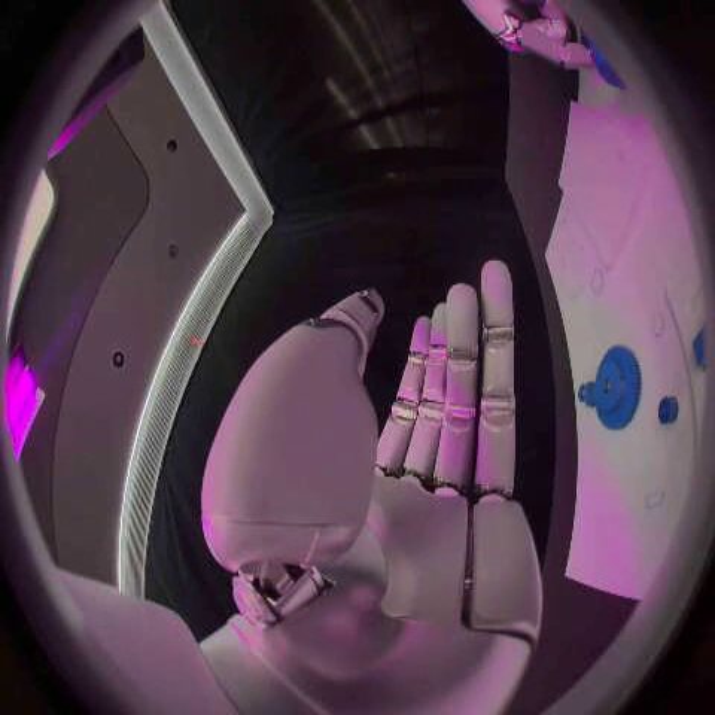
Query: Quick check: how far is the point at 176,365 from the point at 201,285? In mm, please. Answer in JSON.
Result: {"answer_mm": 408}
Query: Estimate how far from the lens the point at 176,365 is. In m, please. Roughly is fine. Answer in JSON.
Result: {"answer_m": 0.89}
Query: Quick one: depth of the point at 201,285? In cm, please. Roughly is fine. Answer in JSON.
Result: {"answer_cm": 97}
